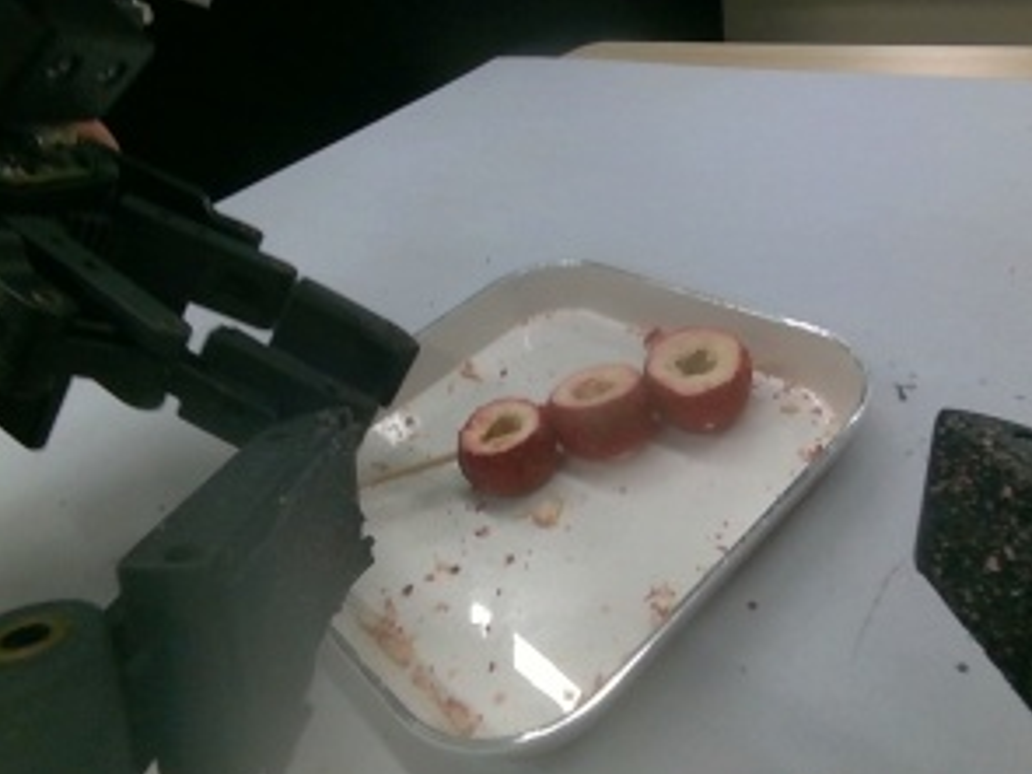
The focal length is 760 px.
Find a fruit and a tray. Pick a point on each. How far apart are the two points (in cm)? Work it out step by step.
Fruit: pixel (599, 411), depth ≈ 20.7 cm
Tray: pixel (522, 597), depth ≈ 18.9 cm
Gap across the image ≈ 5.0 cm
Depth gap = 20.7 - 18.9 = 1.8 cm
Straight-line distance = √(gap across the image² + depth gap²) = √(5.0² + 1.8²) = 5.3 cm
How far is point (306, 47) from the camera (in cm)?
100.4
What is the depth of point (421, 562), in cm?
20.7
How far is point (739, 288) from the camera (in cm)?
27.8
